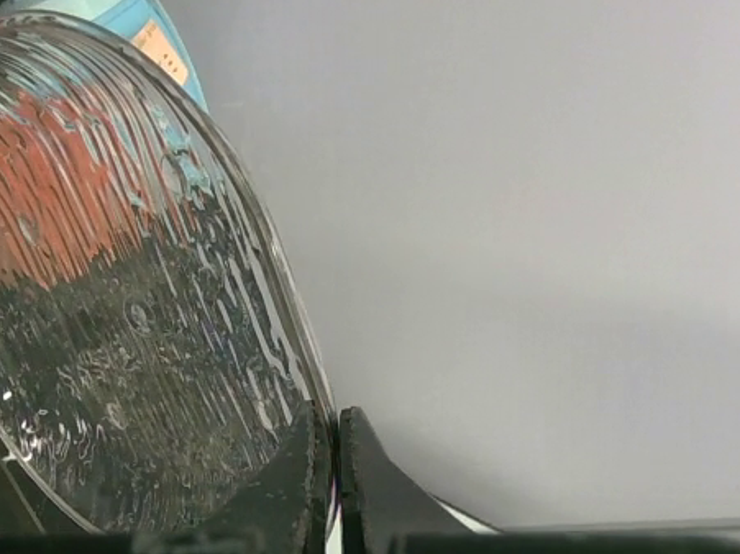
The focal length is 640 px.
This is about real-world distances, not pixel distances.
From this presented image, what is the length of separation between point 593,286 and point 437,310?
15.1 centimetres

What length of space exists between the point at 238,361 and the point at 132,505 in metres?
0.073

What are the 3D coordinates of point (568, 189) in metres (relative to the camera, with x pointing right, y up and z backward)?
(0.171, 0.075, -0.569)

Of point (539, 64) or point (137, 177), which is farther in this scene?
point (539, 64)

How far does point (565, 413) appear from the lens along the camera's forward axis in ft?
2.185

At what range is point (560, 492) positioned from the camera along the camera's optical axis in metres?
0.711

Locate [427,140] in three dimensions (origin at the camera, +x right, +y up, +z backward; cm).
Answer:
(5.1, 12.1, -58.8)

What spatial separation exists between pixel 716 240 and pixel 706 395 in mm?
158

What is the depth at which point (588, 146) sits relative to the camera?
54.9 cm

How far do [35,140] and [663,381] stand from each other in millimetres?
594

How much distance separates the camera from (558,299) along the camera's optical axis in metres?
0.614

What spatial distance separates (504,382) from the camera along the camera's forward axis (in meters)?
0.672

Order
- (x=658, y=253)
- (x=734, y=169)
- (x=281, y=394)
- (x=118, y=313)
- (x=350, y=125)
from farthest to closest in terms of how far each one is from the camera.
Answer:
(x=350, y=125) → (x=658, y=253) → (x=734, y=169) → (x=118, y=313) → (x=281, y=394)

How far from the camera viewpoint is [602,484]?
68.8 centimetres

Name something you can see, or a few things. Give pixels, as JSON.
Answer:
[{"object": "clear glass dish", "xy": [89, 289]}]

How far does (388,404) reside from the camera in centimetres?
73.2

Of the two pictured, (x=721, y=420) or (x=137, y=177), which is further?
(x=721, y=420)

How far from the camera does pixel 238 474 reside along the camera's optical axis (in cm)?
17.6
